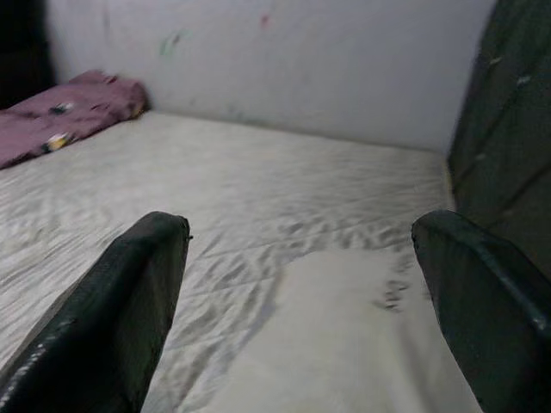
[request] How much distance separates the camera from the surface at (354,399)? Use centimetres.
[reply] ~31.1 cm
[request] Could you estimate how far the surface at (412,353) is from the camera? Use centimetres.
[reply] ~33.9 cm
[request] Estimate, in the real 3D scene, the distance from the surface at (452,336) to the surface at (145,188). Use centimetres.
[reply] ~95.4 cm
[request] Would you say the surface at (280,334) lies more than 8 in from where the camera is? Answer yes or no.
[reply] Yes
